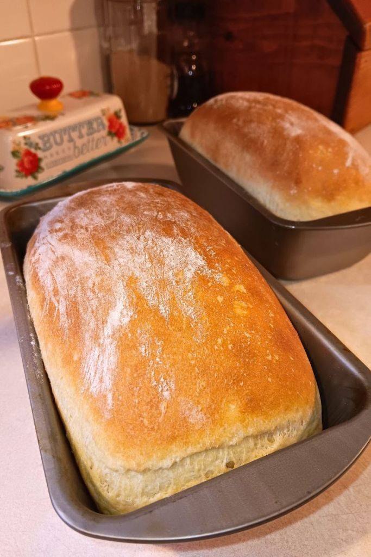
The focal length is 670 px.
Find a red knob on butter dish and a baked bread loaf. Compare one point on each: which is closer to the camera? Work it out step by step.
Red knob on butter dish: at (48, 93), depth ≈ 63.5 cm
Baked bread loaf: at (162, 345), depth ≈ 40.0 cm
Depths: 40.0 < 63.5
Answer: baked bread loaf
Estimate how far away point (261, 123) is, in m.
0.592
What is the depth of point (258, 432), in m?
0.391
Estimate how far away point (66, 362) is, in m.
0.411
